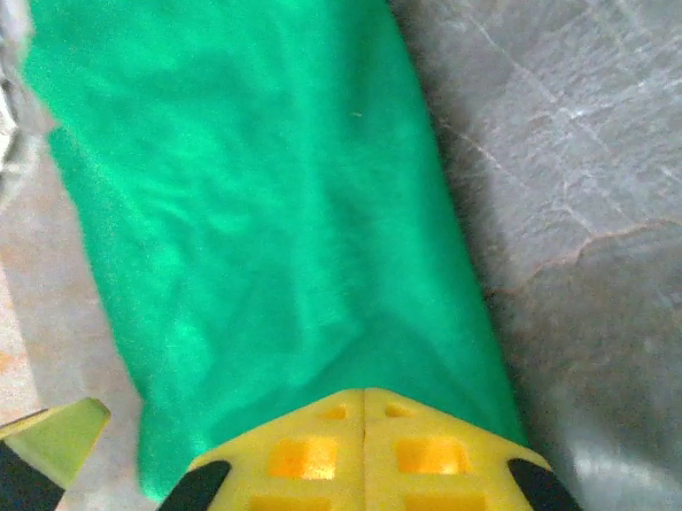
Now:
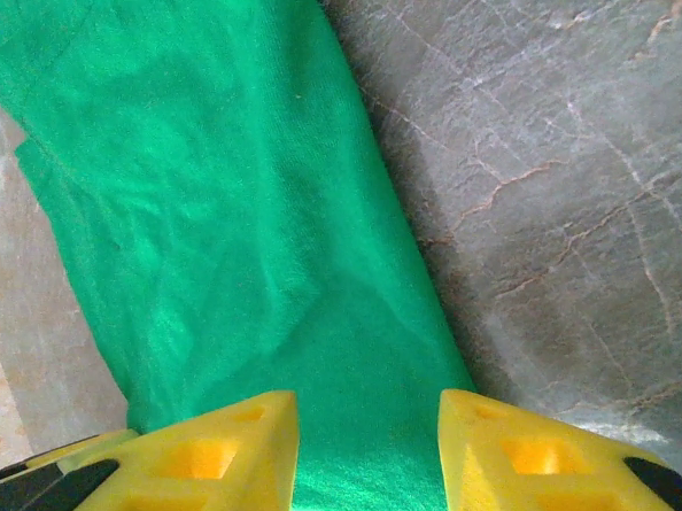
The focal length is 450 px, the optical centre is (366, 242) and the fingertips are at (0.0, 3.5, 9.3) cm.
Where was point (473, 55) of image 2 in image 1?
[574, 82]
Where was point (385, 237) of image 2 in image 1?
[446, 286]
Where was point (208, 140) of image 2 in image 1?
[247, 150]
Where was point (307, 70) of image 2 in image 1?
[369, 85]
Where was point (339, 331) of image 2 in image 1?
[379, 375]
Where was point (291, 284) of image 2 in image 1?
[329, 318]
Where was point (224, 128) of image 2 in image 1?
[266, 138]
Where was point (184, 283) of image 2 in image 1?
[209, 297]
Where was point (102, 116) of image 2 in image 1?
[135, 112]
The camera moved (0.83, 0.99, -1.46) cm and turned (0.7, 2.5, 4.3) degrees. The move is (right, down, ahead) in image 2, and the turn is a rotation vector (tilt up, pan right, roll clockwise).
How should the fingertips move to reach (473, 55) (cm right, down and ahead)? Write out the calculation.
Match in image 1: (574, 82)
Lens distortion: small
Without the rotation = (574, 82) rotated by (-0.7, -2.5, -4.3) degrees = (538, 77)
Parallax in x = 538 - 473 = 65 px
Pixels from centre = 538 - 366 = 172 px
Depth = (focal length * move right - pixels from centre * move ahead) / parallax = (450 * 0.83 - 172 * (-1.46)) / 65 = (373.5 - (-251.12)) / 65 = 624.62 / 65 = 9.6 cm
Right of the camera = (x - centre x) * depth / focal length = (473 - 366) * 9.6 / 450 = 2.3 cm
Down from the camera = (y - centre y) * depth / focal length = (55 - 242) * 9.6 / 450 = -4.0 cm
Offset = (right, down, depth) - fingertips = (2.3, -4.0, 9.6) - (0.0, 3.5, 9.3) = (2.3, -7.5, 0.3) cm
Would closing now pinch that exact spot? no
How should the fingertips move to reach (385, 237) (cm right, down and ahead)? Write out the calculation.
Match in image 1: (446, 286)
Lens distortion: small
Without the rotation = (446, 286) rotated by (-0.7, -2.5, -4.3) degrees = (429, 286)
Parallax in y = 286 - 237 = 49 px
Pixels from centre = 286 - 242 = 44 px
Depth = (focal length * move down - pixels from centre * move ahead) / parallax = (450 * 0.99 - 44 * (-1.46)) / 49 = (445.5 - (-64.24)) / 49 = 509.74 / 49 = 10.4 cm
Right of the camera = (x - centre x) * depth / focal length = (385 - 366) * 10.4 / 450 = 0.4 cm
Down from the camera = (y - centre y) * depth / focal length = (237 - 242) * 10.4 / 450 = -0.1 cm
Offset = (right, down, depth) - fingertips = (0.4, -0.1, 10.4) - (0.0, 3.5, 9.3) = (0.4, -3.6, 1.1) cm
Would closing now pinch that exact spot? no
